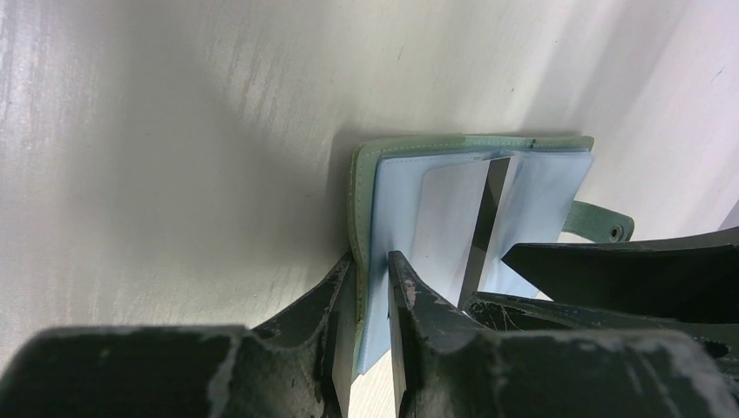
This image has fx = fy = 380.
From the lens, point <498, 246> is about 19.3 centimetres away.
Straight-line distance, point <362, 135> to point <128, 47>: 6.8 centimetres.
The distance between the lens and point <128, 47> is 8.2 centimetres.
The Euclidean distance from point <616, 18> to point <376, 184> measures 14.8 centimetres.
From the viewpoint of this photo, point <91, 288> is 10.0 centimetres away.
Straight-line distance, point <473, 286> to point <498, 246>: 2.5 centimetres.
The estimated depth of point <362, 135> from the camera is 12.7 centimetres.
